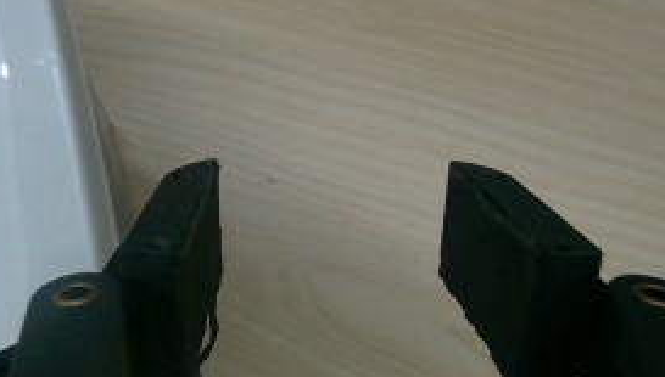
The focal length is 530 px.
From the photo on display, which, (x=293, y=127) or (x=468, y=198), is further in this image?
(x=293, y=127)

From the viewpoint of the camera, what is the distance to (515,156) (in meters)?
0.283

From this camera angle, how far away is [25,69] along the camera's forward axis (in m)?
0.146

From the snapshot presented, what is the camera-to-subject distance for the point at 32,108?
0.463 ft

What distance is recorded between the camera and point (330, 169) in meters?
0.280

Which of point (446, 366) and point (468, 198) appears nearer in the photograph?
point (468, 198)

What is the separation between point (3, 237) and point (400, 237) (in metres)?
0.178

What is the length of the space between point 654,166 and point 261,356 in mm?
217

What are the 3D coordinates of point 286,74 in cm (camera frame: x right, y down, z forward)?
(-2.7, -6.7, 30.5)

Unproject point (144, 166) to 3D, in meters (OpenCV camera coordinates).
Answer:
(-0.102, -0.012, 0.281)

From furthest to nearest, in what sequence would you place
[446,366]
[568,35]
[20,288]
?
[568,35] → [446,366] → [20,288]

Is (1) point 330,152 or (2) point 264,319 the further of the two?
(1) point 330,152

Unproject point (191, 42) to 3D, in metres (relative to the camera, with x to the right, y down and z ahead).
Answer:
(-0.087, -0.090, 0.315)

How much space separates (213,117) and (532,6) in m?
0.203

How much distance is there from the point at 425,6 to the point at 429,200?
0.425 ft

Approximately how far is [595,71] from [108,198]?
0.899 feet

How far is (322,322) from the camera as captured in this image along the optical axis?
9.72 inches

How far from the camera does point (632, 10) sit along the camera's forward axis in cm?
32.3

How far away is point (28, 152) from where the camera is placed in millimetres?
137

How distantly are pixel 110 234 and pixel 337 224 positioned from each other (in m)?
0.144

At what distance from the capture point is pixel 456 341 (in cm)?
24.5

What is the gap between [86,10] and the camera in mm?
326

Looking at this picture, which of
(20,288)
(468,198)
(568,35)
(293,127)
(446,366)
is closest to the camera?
(468,198)
